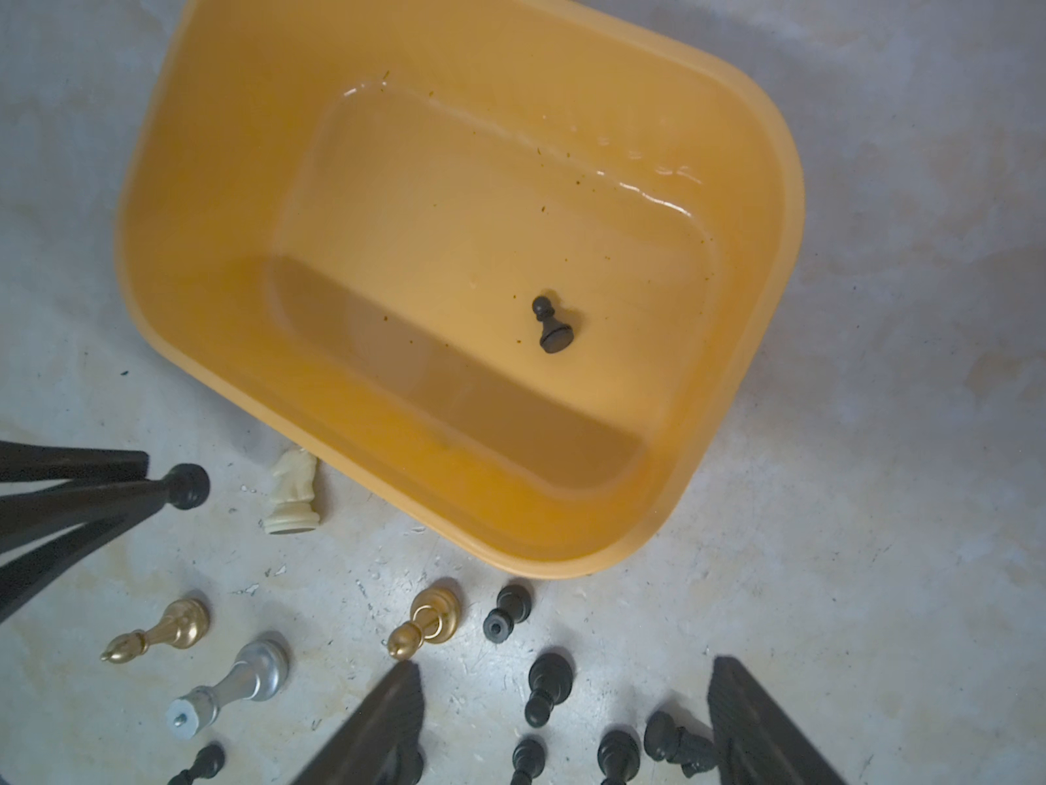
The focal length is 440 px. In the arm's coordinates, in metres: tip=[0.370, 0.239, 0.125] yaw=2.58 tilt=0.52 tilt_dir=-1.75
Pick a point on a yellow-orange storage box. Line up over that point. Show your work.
Yellow-orange storage box: at (172, 169)
Spot straight below the gripper: (620, 533)
Error right in the image ~ -0.180 m
Error up in the image ~ 0.143 m
Image right, in the arm's axes = (cos(yaw), sin(yaw)) = (cos(2.58), sin(2.58)) = (-0.846, 0.533)
Image up, in the arm's axes = (-sin(yaw), cos(yaw)) = (-0.533, -0.846)
Move = error right * image right + error up * image up = -0.180 * (-0.846, 0.533) + 0.143 * (-0.533, -0.846) = (0.076, -0.217) m
Goal = tip + move = (0.370, 0.239) + (0.076, -0.217) = (0.446, 0.022) m
Length of the move = sqrt(0.076**2 + (-0.217)**2) = 0.230 m
Lined up before moving (within 0.02 m)? 0.230 >= 0.02, so no
